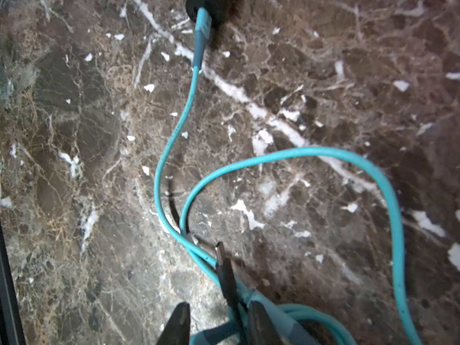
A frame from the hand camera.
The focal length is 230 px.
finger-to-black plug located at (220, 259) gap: 2 cm
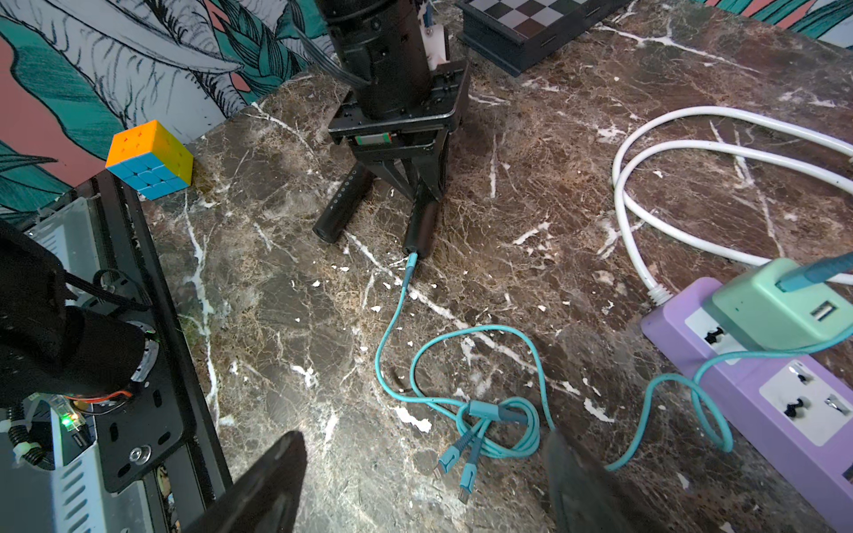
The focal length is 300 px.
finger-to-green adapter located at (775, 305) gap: 20 cm
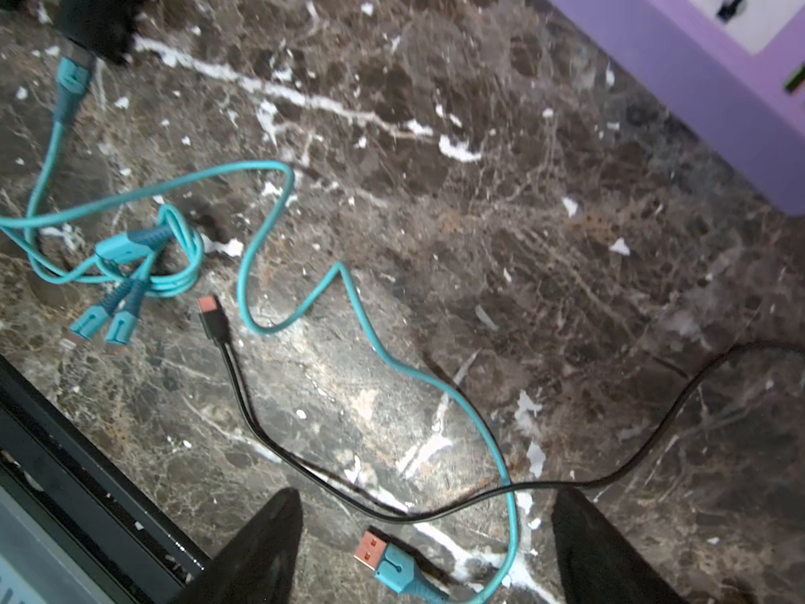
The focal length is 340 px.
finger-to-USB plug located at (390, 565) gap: 10 cm
